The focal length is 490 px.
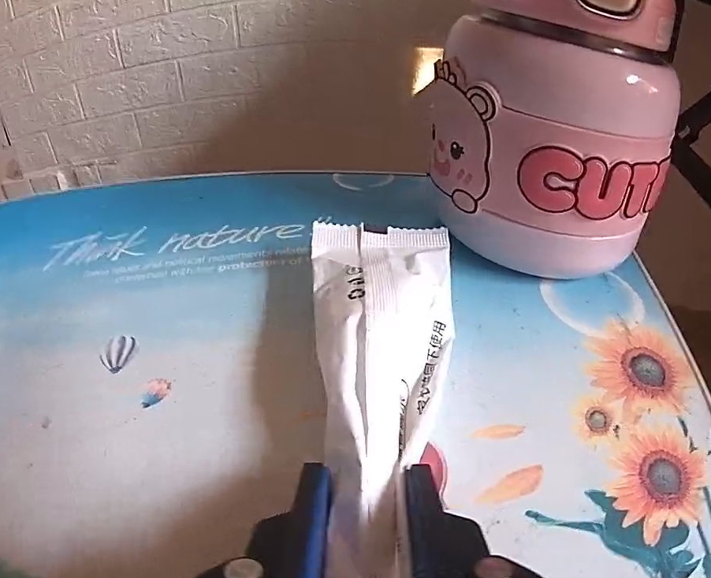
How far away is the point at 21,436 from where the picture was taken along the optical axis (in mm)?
137

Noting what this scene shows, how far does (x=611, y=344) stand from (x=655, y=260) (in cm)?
79.0

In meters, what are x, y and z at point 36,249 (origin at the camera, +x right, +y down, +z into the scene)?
(-0.182, -0.028, 0.233)

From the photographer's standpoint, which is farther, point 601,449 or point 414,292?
point 414,292

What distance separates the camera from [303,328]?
0.176m

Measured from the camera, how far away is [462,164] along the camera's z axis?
0.182 m

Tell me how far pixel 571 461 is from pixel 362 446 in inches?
2.69

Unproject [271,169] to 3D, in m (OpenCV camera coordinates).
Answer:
(-0.137, -0.198, 0.769)

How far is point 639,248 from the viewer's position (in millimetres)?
783

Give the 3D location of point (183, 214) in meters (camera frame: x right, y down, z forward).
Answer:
(-0.092, -0.042, 0.246)

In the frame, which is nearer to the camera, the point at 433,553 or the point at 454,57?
the point at 433,553

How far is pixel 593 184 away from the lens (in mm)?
157

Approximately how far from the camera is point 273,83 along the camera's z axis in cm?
67.3

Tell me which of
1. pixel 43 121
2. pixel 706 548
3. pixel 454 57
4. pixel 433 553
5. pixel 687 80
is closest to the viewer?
pixel 433 553

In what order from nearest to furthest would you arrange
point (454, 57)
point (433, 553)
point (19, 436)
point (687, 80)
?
point (433, 553)
point (19, 436)
point (454, 57)
point (687, 80)

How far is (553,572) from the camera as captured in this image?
10.3cm

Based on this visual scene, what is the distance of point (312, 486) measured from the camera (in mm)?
101

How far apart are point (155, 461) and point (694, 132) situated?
1.931 feet

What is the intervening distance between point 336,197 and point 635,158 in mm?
151

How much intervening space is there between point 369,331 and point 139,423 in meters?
0.081

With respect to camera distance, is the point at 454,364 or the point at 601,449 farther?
the point at 454,364

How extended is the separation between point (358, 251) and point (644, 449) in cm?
12.5

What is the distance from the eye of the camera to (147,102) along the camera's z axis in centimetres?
69.5
